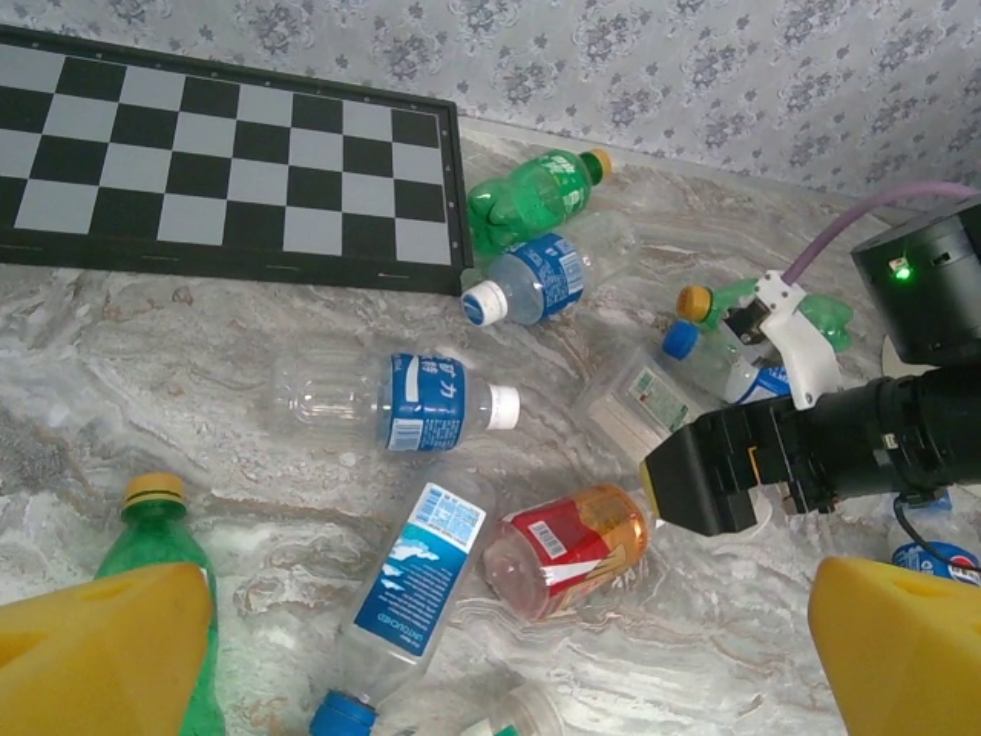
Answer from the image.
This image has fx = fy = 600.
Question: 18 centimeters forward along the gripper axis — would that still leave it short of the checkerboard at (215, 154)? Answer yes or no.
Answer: Yes

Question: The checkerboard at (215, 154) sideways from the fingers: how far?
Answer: Left: 213 millimeters

